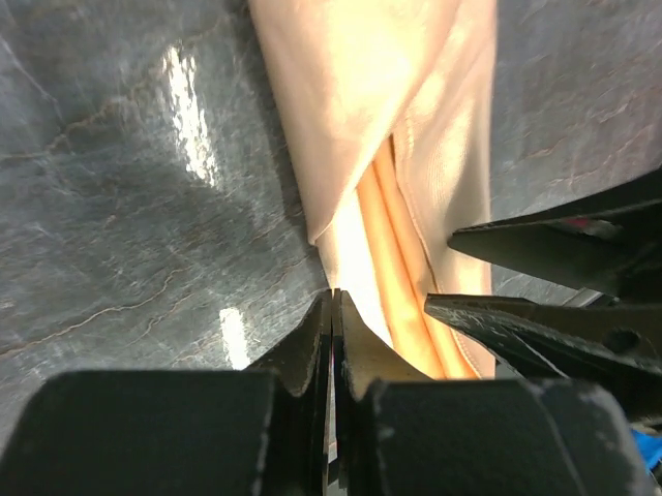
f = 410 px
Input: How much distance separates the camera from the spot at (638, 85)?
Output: About 27.3 cm.
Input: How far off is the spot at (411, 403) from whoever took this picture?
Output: About 3.3 cm from the camera.
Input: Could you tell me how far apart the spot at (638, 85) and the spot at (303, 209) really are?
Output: 26.7 cm
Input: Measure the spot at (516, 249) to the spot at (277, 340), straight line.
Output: Approximately 11.3 cm.
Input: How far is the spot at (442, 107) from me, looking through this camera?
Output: About 15.6 cm.
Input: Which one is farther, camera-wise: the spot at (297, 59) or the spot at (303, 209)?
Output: The spot at (303, 209) is more distant.
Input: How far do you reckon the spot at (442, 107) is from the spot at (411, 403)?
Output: Roughly 14.5 cm.
